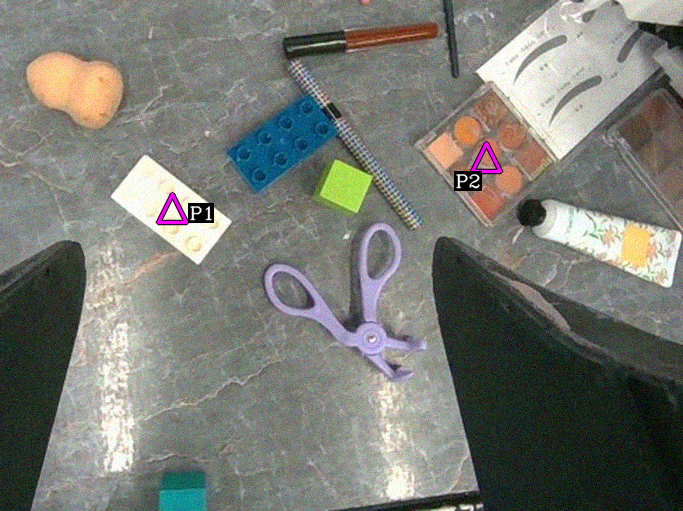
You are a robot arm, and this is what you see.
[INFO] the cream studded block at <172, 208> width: 0.033 m
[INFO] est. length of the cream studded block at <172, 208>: 0.064 m
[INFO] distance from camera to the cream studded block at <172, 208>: 0.346 m
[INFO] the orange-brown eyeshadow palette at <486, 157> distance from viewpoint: 0.382 m
